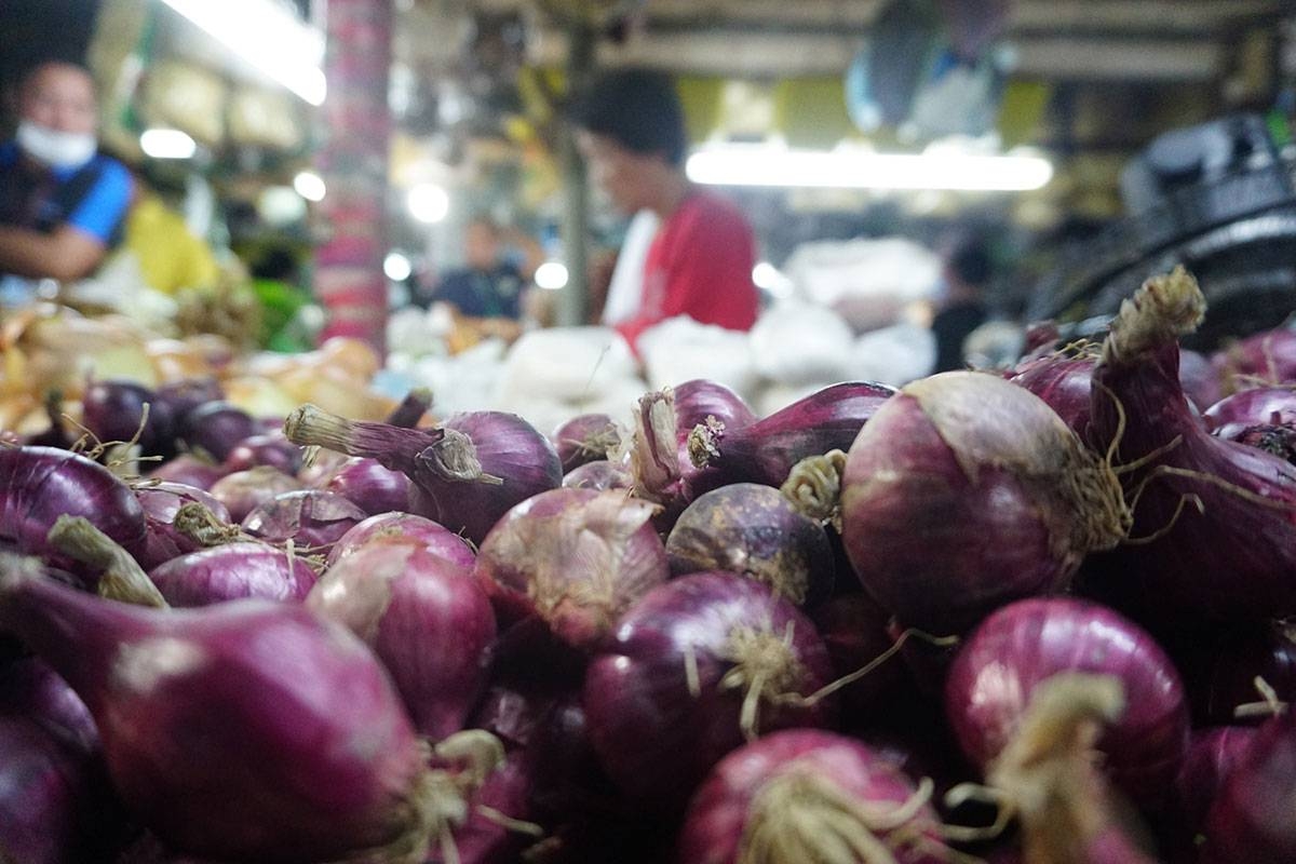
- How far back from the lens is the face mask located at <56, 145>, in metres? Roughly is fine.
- Approximately 2.58 metres.
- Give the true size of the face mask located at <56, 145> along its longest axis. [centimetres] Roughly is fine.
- I make the face mask located at <56, 145> about 17 centimetres.
